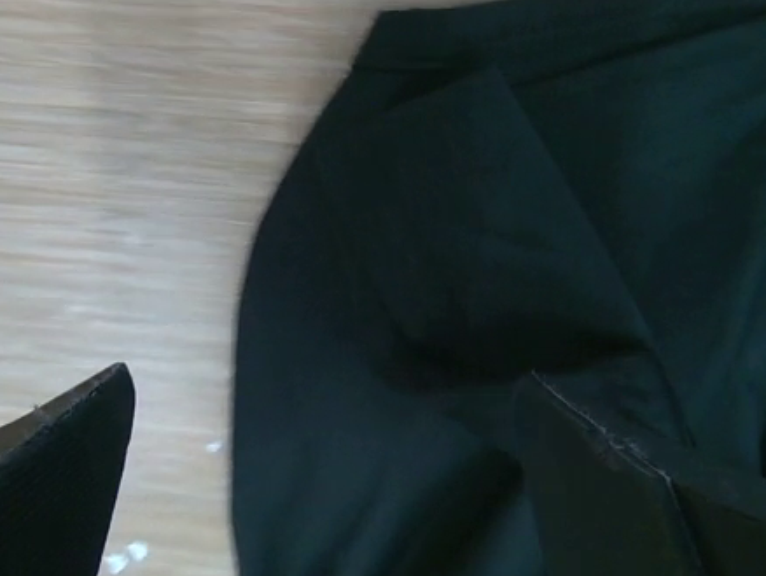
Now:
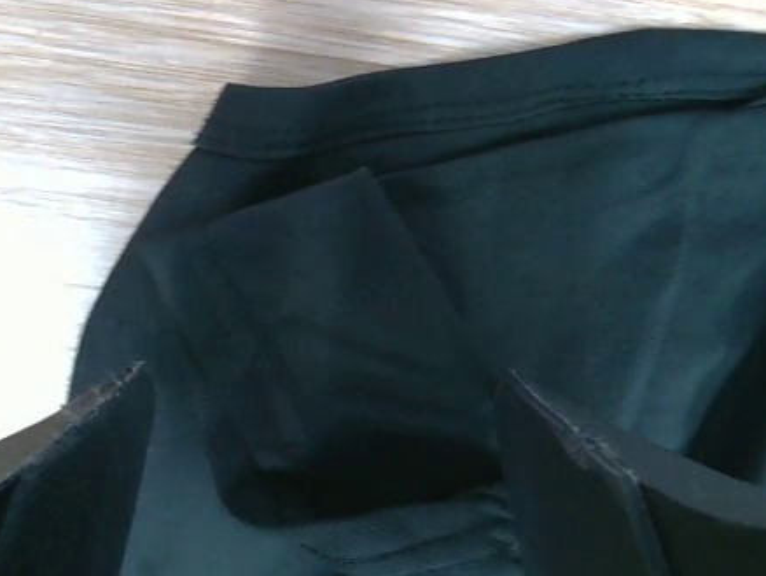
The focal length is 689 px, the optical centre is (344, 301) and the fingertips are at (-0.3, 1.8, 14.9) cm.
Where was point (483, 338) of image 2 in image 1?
[606, 226]
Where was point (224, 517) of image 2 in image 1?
[379, 392]
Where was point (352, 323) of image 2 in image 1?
[488, 209]
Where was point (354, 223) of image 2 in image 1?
[488, 122]
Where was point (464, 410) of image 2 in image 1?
[591, 292]
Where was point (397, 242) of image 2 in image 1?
[526, 139]
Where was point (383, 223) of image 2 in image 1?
[513, 122]
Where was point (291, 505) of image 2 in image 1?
[438, 381]
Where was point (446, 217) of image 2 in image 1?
[572, 121]
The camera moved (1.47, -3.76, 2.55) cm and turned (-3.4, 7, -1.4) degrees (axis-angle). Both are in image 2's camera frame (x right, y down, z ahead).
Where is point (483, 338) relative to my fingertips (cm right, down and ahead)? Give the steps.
Same point in image 1: (606, 226)
Lens distortion: small
Without the rotation = (606, 226) rotated by (3.4, -7, 1.4) degrees = (517, 193)
Shift in y = 193 - 338 = -145 px
Pixels from centre = 193 - 301 = -108 px
Depth = (focal length * move down - pixels from centre * move ahead) / shift = (689 * (-3.76) - (-108) * 2.55) / (-145) = (-2590.64 - (-275.4)) / (-145) = -2315.24 / (-145) = 16.0 cm
Right of the camera = (x - centre x) * depth / focal length = (483 - 344) * 16.0 / 689 = 3.2 cm
Down from the camera = (y - centre y) * depth / focal length = (338 - 301) * 16.0 / 689 = 0.9 cm
Offset = (right, down, depth) - fingertips = (3.2, 0.9, 16.0) - (-0.3, 1.8, 14.9) = (3.5, -0.9, 1.1) cm
Would closing now pinch that exact spot? maybe
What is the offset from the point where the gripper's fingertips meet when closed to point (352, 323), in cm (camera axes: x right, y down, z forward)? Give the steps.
Same point in image 1: (488, 209)
Lens distortion: small
Without the rotation = (488, 209) rotated by (3.4, -7, 1.4) degrees = (406, 172)
Shift in y = 172 - 323 = -151 px
Pixels from centre = 172 - 301 = -129 px
Depth = (focal length * move down - pixels from centre * move ahead) / shift = (689 * (-3.76) - (-129) * 2.55) / (-151) = (-2590.64 - (-328.95)) / (-151) = -2261.69 / (-151) = 15.0 cm
Right of the camera = (x - centre x) * depth / focal length = (352 - 344) * 15.0 / 689 = 0.2 cm
Down from the camera = (y - centre y) * depth / focal length = (323 - 301) * 15.0 / 689 = 0.5 cm
Offset = (right, down, depth) - fingertips = (0.2, 0.5, 15.0) - (-0.3, 1.8, 14.9) = (0.5, -1.3, 0.1) cm
Would closing now pinch that exact spot? maybe
